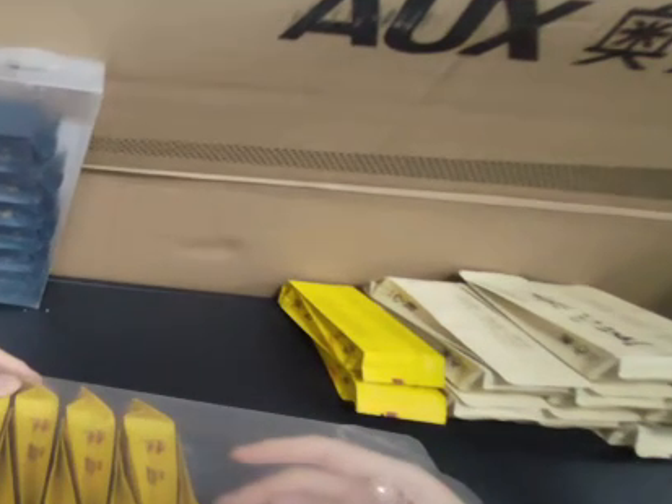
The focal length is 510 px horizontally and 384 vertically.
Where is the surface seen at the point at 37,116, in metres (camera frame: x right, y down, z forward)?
(-0.128, -0.091, 0.225)

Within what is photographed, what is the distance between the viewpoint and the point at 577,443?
472mm

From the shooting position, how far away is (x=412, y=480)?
27.9 centimetres

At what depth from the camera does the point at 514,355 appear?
0.422 meters

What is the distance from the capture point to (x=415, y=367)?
0.405 metres

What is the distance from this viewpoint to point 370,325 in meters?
0.428

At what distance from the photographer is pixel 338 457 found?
27.2 cm

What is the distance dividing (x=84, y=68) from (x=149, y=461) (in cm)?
24.1

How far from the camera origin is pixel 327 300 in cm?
44.6

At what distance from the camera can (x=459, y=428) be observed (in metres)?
0.449

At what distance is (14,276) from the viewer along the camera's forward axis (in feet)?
0.989

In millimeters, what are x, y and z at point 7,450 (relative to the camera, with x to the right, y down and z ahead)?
(-124, 115, 187)

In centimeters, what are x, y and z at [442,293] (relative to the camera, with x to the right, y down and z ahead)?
(6.7, 4.0, 47.2)
